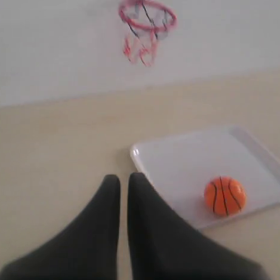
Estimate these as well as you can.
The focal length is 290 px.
true width of the orange ball at 225,194: 6.0 cm
